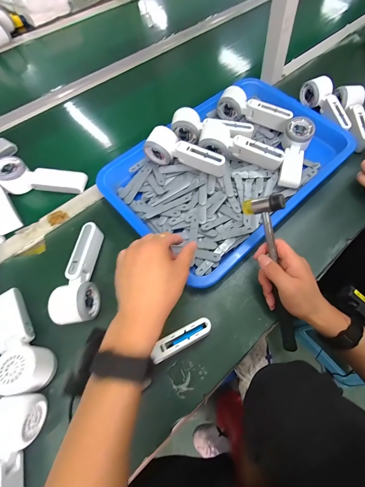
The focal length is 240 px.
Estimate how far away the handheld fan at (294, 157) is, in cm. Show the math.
Opposite edges: (303, 116), (284, 187)
Actual size ≈ 14.8 cm
Size in the image = √((303 − 284)² + (187 − 116)²) = 73 px
Distance from the camera = focal length × actual size ÷ size in the image = 240 × 14.8 ÷ 73 = 48.7 cm
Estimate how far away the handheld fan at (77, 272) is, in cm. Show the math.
Opposite edges: (87, 222), (81, 322)
Actual size ≈ 16.7 cm
Size in the image = √((87 − 81)² + (322 − 222)²) = 100 px
Distance from the camera = focal length × actual size ÷ size in the image = 240 × 16.7 ÷ 100 = 40.1 cm
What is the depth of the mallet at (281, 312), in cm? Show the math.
Opposite edges: (274, 192), (286, 350)
Actual size ≈ 24.5 cm
Size in the image = √((286 − 274)² + (350 − 192)²) = 158 px
Distance from the camera = focal length × actual size ÷ size in the image = 240 × 24.5 ÷ 158 = 37.2 cm
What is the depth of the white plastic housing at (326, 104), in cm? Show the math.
Opposite edges: (320, 75), (345, 130)
Actual size ≈ 13.7 cm
Size in the image = √((345 − 320)² + (130 − 75)²) = 60 px
Distance from the camera = focal length × actual size ÷ size in the image = 240 × 13.7 ÷ 60 = 54.8 cm
